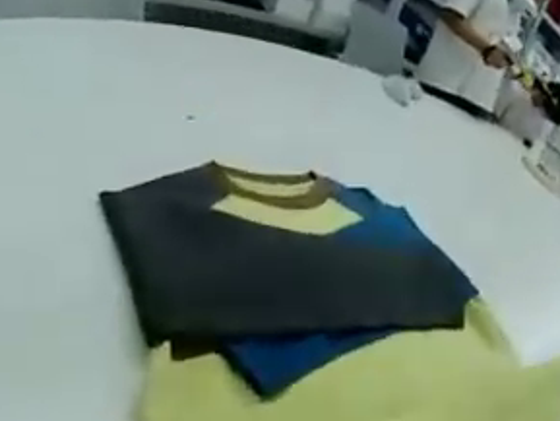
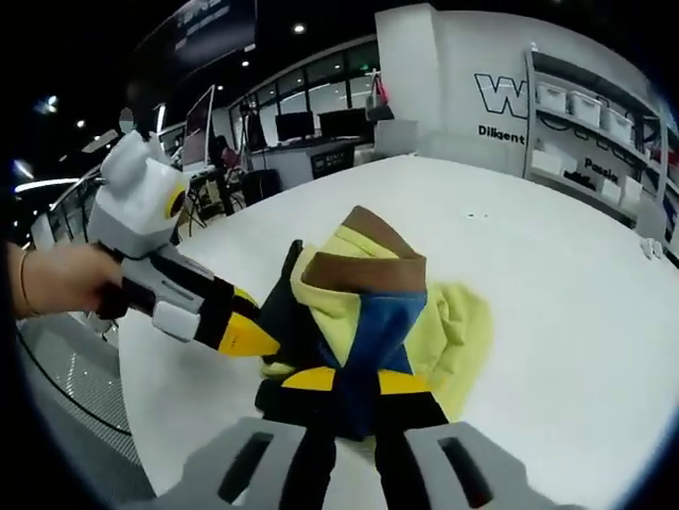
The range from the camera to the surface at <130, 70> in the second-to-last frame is 59.2cm.
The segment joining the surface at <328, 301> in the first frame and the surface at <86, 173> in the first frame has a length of 23.5cm.
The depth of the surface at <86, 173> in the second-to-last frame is 33.9cm.
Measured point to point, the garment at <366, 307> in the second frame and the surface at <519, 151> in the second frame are 264.1cm apart.
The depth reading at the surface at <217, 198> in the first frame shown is 36.2cm.
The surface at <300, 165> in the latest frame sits 198.7cm from the camera.
